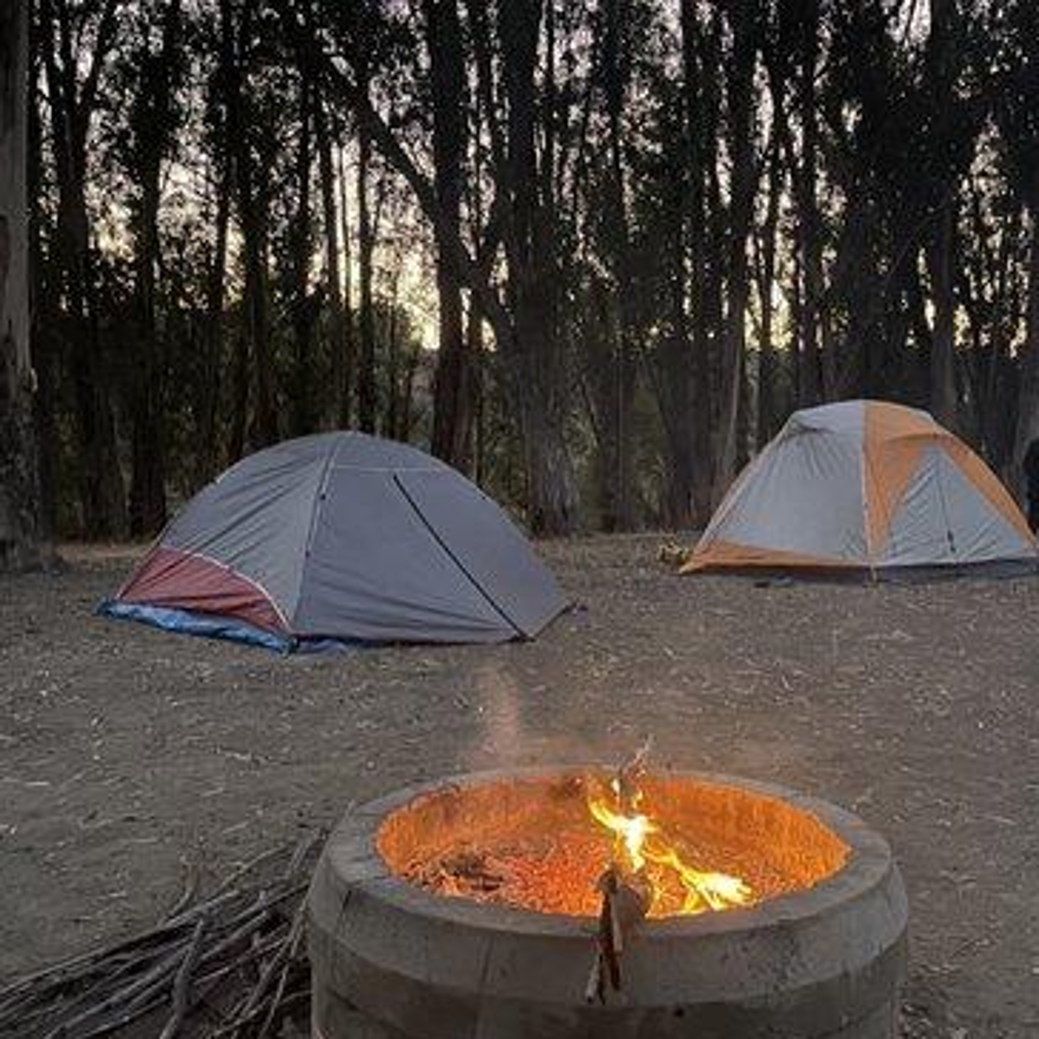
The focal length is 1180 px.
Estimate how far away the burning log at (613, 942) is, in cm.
196.0
